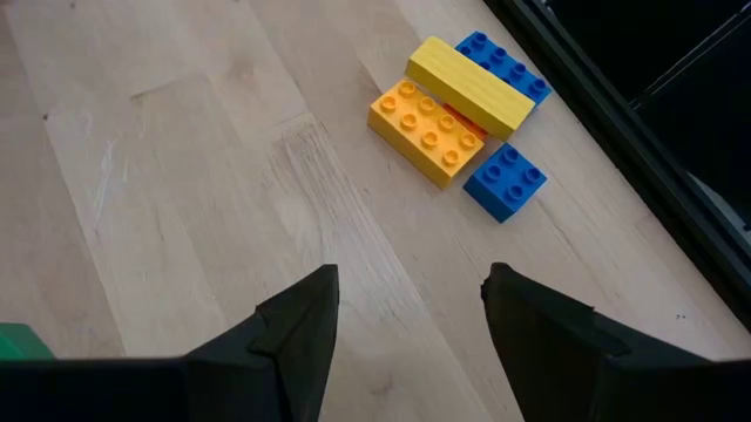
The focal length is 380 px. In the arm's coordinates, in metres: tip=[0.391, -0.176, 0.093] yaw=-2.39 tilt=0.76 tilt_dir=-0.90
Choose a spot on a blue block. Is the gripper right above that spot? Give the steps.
Blue block: pixel (505, 182)
Spot straight below the gripper: (382, 321)
Gap right in the image ≈ 0.068 m
Gap up in the image ≈ 0.074 m
Image right, in the arm's axes = (cos(yaw), sin(yaw)) = (cos(-2.39), sin(-2.39)) = (-0.731, -0.683)
Image up, in the arm's axes = (-sin(yaw), cos(yaw)) = (0.683, -0.731)
Move = gap right · image right + gap up · image up = 0.068 · (-0.731, -0.683) + 0.074 · (0.683, -0.731) = (0.001, -0.101) m
Goal = tip + move = (0.391, -0.176) + (0.001, -0.101) = (0.392, -0.277) m
Length of the move = √(0.001² + (-0.101)²) = 0.101 m
Lined up (within 0.02 m)? 0.101 ≥ 0.02, so no
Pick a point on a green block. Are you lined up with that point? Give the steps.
Green block: pixel (21, 346)
Spot straight below the gripper: (382, 321)
Gap right in the image ≈ -0.160 m
Gap up in the image ≈ -0.015 m
Image right, in the arm's axes = (cos(yaw), sin(yaw)) = (cos(-2.39), sin(-2.39)) = (-0.731, -0.683)
Image up, in the arm's axes = (-sin(yaw), cos(yaw)) = (0.683, -0.731)
Move = gap right · image right + gap up · image up = -0.160 · (-0.731, -0.683) + (-0.015) · (0.683, -0.731) = (0.107, 0.120) m
Goal = tip + move = (0.391, -0.176) + (0.107, 0.120) = (0.498, -0.056) m
Length of the move = √(0.107² + 0.120²) = 0.161 m
Lined up (within 0.02 m)? 0.161 ≥ 0.02, so no
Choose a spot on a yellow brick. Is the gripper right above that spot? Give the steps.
Yellow brick: pixel (452, 76)
Spot straight below the gripper: (382, 321)
Gap right in the image ≈ 0.036 m
Gap up in the image ≈ 0.128 m
Image right, in the arm's axes = (cos(yaw), sin(yaw)) = (cos(-2.39), sin(-2.39)) = (-0.731, -0.683)
Image up, in the arm's axes = (-sin(yaw), cos(yaw)) = (0.683, -0.731)
Move = gap right · image right + gap up · image up = 0.036 · (-0.731, -0.683) + 0.128 · (0.683, -0.731) = (0.061, -0.118) m
Goal = tip + move = (0.391, -0.176) + (0.061, -0.118) = (0.452, -0.294) m
Length of the move = √(0.061² + (-0.118)²) = 0.133 m
Lined up (within 0.02 m)? 0.133 ≥ 0.02, so no
